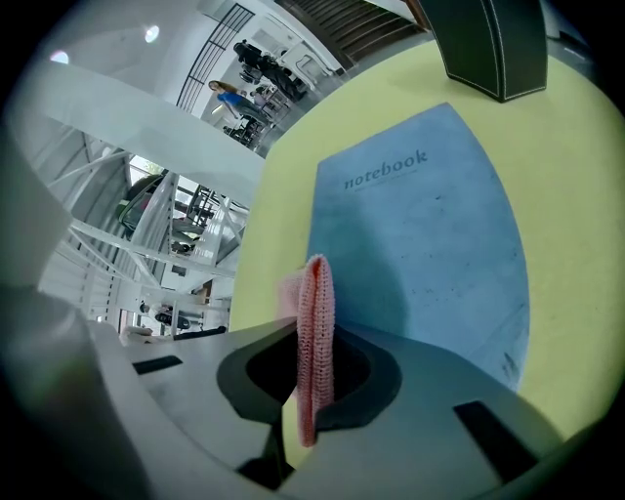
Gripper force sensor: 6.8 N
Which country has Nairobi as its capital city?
Nairobi is the capital of Kenya.

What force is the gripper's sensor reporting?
6.8 N

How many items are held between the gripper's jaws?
One

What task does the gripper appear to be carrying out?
It seems to be using a held cloth to wipe a notebook or the table around it.

Guess how far the spot at 430,234 is from the lens. [cm] Use a full sentence.
The image puts the spot at 430,234 at a depth of 7.2 centimeters.

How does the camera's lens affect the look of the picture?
Strong fisheye distortion with dark corners

